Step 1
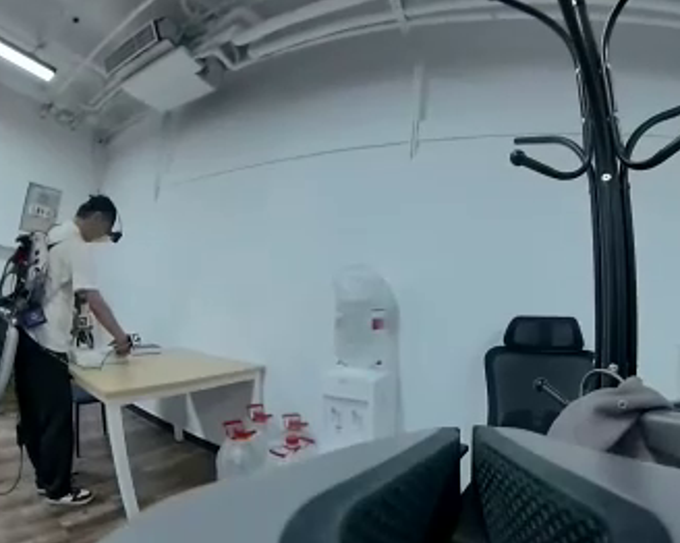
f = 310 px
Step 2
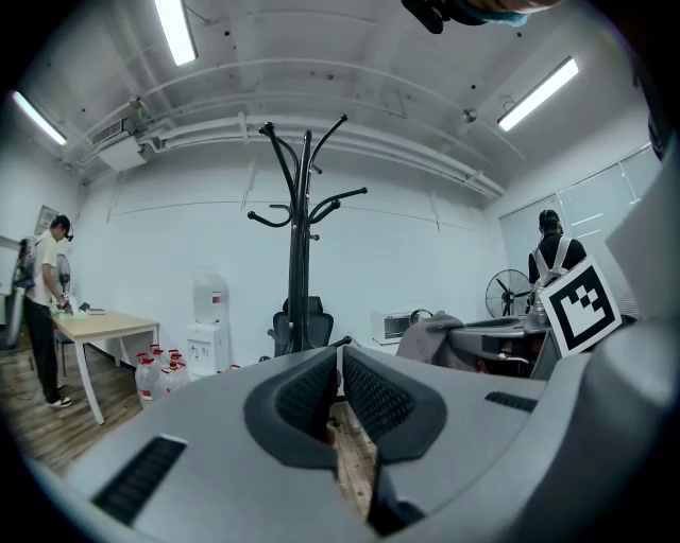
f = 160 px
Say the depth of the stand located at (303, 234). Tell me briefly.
Roughly 0.42 m from the viewpoint.
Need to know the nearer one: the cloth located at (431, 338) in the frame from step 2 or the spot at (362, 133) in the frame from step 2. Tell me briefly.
The cloth located at (431, 338) in the frame from step 2 is the nearer one.
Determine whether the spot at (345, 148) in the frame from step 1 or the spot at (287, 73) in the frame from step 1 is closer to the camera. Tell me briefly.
Closer: the spot at (345, 148) in the frame from step 1
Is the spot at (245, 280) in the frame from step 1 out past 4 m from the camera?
No.
